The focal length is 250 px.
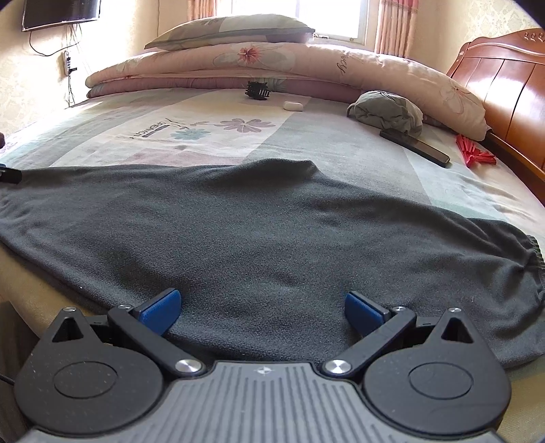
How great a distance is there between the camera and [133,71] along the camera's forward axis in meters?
0.892

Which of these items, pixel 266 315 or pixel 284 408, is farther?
pixel 266 315

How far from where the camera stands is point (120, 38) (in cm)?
147.9

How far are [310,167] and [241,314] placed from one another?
17.9 cm

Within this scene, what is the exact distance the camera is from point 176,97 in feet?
2.305

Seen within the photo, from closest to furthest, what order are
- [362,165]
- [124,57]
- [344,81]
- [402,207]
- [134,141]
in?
[402,207]
[362,165]
[134,141]
[344,81]
[124,57]

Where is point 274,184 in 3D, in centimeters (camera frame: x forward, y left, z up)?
(23.8, -0.9, 4.7)

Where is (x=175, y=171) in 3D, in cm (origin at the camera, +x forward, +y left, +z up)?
(24.1, 9.0, 6.4)

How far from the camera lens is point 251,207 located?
0.705 ft

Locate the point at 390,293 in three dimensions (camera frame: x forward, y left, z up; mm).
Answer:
(153, -85, -40)

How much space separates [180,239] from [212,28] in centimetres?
103.0

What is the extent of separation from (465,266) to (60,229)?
1.189ft

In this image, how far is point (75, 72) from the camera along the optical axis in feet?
4.019

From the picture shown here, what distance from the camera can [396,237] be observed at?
19.8 centimetres

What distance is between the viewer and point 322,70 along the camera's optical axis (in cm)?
69.3

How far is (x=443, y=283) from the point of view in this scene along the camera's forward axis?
0.158 m

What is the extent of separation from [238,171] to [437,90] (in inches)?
33.02

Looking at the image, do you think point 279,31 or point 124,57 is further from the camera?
point 124,57

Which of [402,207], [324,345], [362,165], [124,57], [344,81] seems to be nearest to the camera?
[324,345]

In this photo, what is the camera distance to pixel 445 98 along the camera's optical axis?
1.987 ft

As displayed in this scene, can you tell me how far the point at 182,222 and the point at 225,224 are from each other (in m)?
0.035

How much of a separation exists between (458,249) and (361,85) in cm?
72.3
